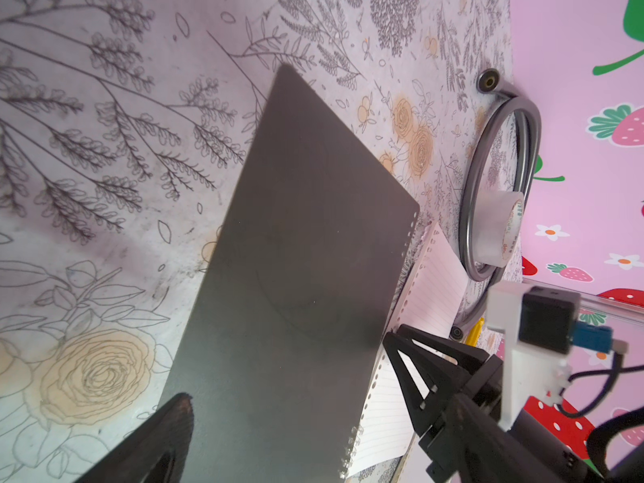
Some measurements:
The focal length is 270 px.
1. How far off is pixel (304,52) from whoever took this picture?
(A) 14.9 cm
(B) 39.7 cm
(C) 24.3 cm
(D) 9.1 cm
(A)
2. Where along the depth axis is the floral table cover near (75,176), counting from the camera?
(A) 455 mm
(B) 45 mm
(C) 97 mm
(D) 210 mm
(C)
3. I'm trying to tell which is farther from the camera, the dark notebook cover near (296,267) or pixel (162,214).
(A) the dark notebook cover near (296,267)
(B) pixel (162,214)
(A)
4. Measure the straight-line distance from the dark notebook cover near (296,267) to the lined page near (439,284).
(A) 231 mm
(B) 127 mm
(A)
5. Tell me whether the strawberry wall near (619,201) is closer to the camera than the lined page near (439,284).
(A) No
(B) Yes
(A)
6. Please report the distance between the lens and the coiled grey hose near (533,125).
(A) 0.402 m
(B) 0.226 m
(A)
